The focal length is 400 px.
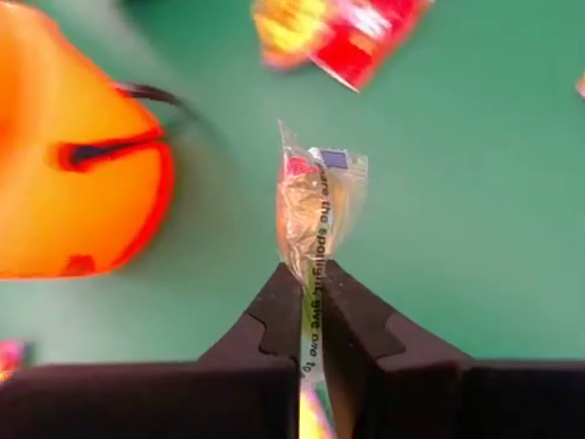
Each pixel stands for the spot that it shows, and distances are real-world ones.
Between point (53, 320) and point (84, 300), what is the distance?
0.042 metres

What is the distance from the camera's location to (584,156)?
21.4 centimetres

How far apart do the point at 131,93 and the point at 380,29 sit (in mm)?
225

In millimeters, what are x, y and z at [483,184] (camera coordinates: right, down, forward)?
(107, -20, 229)

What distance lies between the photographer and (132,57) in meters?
0.374

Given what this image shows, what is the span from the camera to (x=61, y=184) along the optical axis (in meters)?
0.208

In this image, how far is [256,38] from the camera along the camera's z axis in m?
0.317

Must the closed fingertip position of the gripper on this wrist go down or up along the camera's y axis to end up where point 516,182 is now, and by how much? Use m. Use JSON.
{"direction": "up", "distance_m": 0.039}

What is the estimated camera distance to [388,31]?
0.262 metres

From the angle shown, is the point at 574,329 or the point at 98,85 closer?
the point at 574,329

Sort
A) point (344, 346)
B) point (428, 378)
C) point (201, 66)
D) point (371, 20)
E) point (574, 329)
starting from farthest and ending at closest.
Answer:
1. point (201, 66)
2. point (371, 20)
3. point (574, 329)
4. point (344, 346)
5. point (428, 378)

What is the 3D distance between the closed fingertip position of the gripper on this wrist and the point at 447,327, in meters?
0.142

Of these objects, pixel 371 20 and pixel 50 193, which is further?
pixel 371 20

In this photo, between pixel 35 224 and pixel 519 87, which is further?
pixel 519 87

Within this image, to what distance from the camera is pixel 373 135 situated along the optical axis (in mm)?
261

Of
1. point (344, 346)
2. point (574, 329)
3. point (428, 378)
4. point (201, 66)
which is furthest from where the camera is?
point (201, 66)

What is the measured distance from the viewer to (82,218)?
0.231 metres

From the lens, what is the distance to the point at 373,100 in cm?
26.6

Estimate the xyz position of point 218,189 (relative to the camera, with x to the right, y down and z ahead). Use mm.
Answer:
(-57, -23, 298)

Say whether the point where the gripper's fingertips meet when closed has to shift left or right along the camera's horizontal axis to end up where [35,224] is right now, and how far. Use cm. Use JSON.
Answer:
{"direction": "left", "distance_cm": 14.4}

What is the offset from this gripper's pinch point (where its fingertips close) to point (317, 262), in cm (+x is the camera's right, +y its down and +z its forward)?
(0.3, -0.8, -1.0)

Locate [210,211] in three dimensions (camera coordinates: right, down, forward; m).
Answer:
(-0.063, -0.006, 0.297)

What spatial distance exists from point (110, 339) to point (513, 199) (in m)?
0.300

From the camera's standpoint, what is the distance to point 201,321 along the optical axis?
10.98 inches

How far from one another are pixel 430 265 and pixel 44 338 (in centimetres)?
32.9

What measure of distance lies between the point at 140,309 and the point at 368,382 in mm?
277

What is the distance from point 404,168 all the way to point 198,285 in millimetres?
164
